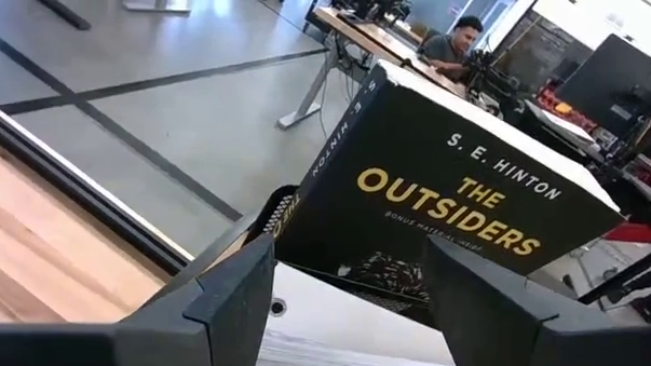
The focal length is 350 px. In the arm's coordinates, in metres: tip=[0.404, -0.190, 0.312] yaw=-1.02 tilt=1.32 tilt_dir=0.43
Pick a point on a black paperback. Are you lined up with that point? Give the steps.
Black paperback: at (457, 205)
Spot straight below the gripper: (291, 340)
Gap right in the picture ≈ 0.057 m
Gap up in the picture ≈ 0.052 m
Picture right, in the arm's axes = (cos(yaw), sin(yaw)) = (cos(-1.02), sin(-1.02)) = (0.523, -0.852)
Picture up, in the arm's axes = (-sin(yaw), cos(yaw)) = (0.852, 0.523)
Move = gap right × picture right + gap up × picture up = 0.057 × (0.523, -0.852) + 0.052 × (0.852, 0.523) = (0.074, -0.021) m
Target = tip + move = (0.404, -0.190) + (0.074, -0.021) = (0.478, -0.211) m
Distance to move = √(0.074² + (-0.021)²) = 0.077 m
Lined up (within 0.02 m)? 0.077 ≥ 0.02, so no
